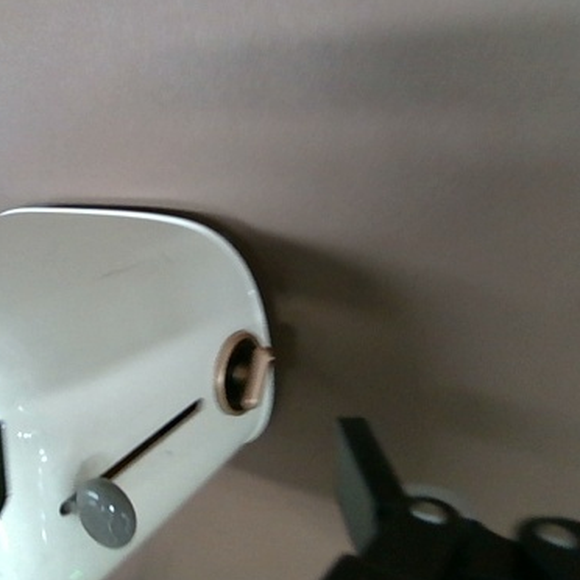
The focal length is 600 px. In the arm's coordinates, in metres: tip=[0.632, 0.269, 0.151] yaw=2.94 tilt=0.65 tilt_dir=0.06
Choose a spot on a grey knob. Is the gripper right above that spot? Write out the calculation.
Grey knob: at (105, 509)
Spot straight below the gripper: (390, 252)
Error right in the picture ≈ -0.041 m
Error up in the picture ≈ -0.055 m
Picture right, in the arm's axes = (cos(yaw), sin(yaw)) = (cos(2.94), sin(2.94)) = (-0.980, 0.200)
Picture up, in the arm's axes = (-sin(yaw), cos(yaw)) = (-0.200, -0.980)
Move = error right × picture right + error up × picture up = -0.041 × (-0.980, 0.200) + (-0.055) × (-0.200, -0.980) = (0.051, 0.046) m
Goal = tip + move = (0.632, 0.269) + (0.051, 0.046) = (0.683, 0.315) m
Length of the move = √(0.051² + 0.046²) = 0.069 m
Lined up (within 0.02 m)? 0.069 ≥ 0.02, so no
